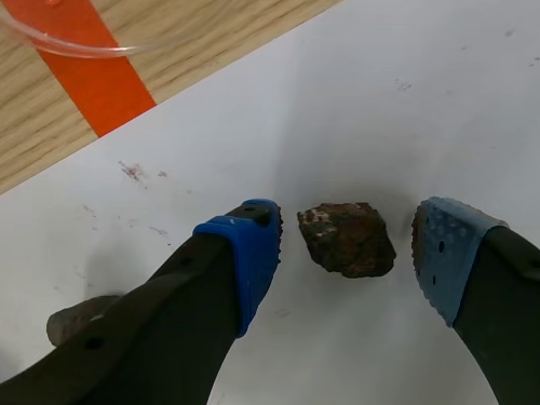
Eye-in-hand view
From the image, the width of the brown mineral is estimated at 0.022 m.
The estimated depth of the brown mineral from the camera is 0.114 m.
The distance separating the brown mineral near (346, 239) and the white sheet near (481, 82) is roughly 0.052 m.
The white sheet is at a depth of 0.105 m.
